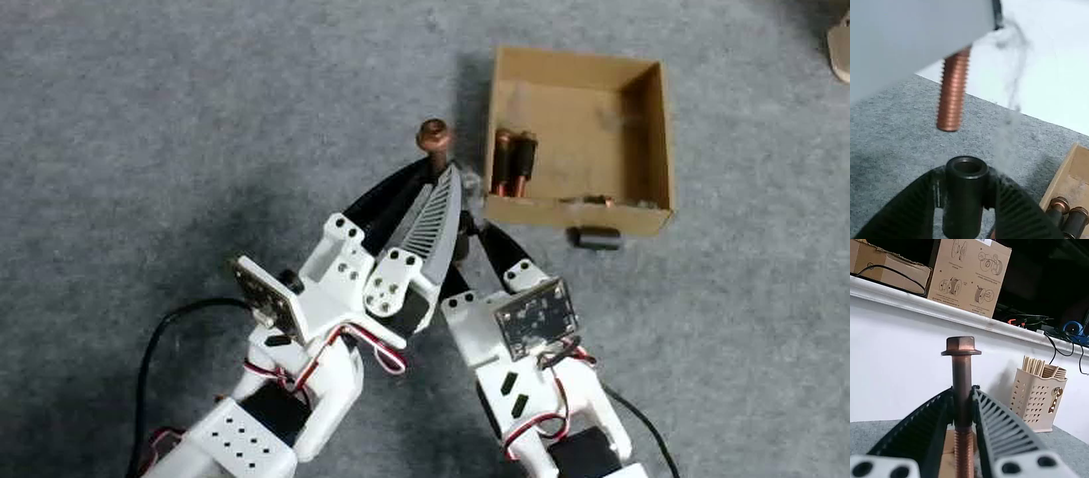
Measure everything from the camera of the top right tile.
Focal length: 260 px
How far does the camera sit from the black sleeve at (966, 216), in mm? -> 116 mm
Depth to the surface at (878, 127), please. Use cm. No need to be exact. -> 38 cm
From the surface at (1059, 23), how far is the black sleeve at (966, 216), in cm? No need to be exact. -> 40 cm
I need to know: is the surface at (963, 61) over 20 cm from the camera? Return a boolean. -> false
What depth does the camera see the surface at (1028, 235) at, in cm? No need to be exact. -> 8 cm
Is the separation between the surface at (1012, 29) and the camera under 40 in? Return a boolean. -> true
